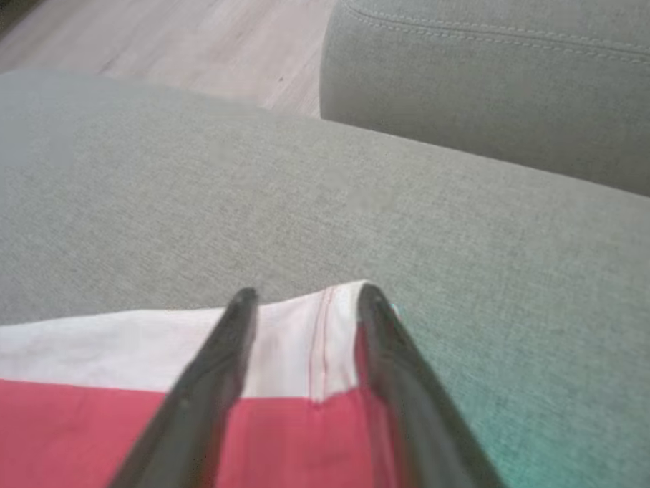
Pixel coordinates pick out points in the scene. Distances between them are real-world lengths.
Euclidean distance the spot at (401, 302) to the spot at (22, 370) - 0.17 metres
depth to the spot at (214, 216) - 0.17 metres
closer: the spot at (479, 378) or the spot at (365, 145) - the spot at (479, 378)
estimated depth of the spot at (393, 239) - 0.15 metres
